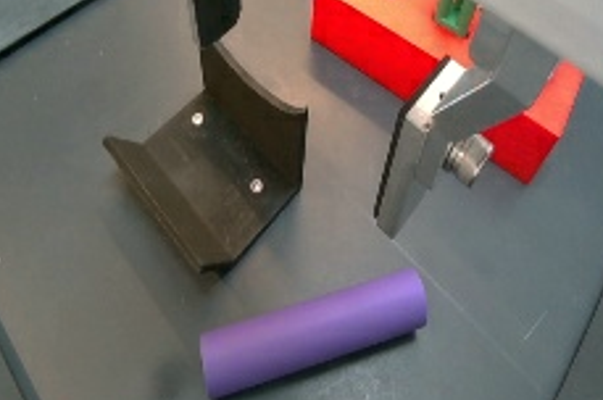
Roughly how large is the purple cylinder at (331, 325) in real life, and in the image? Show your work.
Actual size ≈ 14.9 cm
Opposite edges: (203, 368), (425, 294)
Size in pixels = √((425 − 203)² + (368 − 294)²) = 234 px
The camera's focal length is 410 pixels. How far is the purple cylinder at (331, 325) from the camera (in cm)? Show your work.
Depth = focal length × actual size / size in pixels = 410 × 14.9 / 234 = 26.1 cm
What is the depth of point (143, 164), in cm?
32.8
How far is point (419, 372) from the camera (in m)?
0.28
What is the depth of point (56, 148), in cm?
36.2
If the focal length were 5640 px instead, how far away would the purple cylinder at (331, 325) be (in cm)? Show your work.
Depth = focal length × actual size / size in pixels = 5640 × 14.9 / 234 = 359.1 cm
